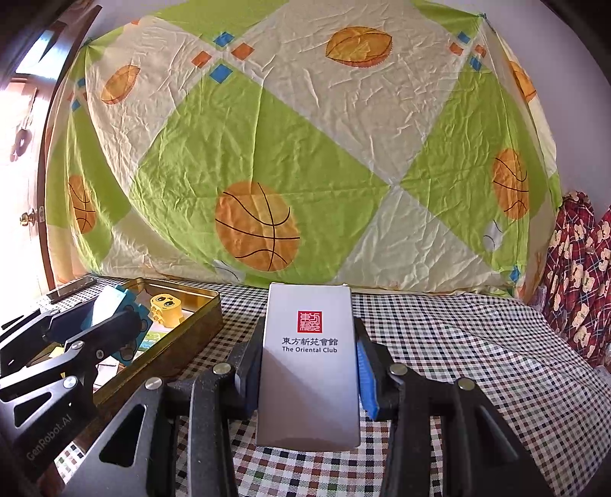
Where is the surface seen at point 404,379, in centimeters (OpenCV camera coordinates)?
(3.4, 4.1, 7.1)

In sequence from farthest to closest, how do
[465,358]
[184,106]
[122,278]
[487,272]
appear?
[122,278] > [487,272] > [184,106] > [465,358]

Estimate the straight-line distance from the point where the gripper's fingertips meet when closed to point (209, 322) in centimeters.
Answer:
20.9

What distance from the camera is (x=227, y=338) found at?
296mm

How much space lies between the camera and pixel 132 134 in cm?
33.9

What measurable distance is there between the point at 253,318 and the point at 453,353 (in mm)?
301

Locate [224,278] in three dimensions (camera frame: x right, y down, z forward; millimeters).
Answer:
(-171, 32, 460)

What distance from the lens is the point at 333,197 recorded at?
15.01 inches

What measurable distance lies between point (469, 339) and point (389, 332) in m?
0.13

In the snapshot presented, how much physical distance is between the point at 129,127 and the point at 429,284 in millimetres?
718

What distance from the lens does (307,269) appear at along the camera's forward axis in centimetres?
41.8

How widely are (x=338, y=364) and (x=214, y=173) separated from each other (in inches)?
15.27

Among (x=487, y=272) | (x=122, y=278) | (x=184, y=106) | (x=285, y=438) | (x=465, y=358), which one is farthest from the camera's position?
(x=122, y=278)

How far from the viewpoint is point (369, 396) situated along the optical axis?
7.2cm

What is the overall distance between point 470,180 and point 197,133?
52.7 centimetres

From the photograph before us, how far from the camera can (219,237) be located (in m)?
0.40

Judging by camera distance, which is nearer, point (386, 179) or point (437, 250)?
point (386, 179)

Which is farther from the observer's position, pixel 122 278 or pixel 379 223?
pixel 122 278

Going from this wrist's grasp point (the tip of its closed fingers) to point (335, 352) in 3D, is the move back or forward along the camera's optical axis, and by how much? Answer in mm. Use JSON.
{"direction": "back", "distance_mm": 36}

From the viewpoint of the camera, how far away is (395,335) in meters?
0.31

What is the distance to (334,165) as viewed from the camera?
36.7cm

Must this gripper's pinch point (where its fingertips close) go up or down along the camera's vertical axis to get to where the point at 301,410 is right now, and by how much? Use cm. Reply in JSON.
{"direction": "down", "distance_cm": 2.1}

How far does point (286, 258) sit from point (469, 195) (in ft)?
1.24

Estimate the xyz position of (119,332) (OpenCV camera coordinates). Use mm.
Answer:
(-105, 39, 94)

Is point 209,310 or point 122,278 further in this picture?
point 122,278

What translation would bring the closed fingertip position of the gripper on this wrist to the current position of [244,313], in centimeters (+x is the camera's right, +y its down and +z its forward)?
(-10.5, 4.5, 23.7)

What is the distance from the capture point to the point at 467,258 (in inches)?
15.67
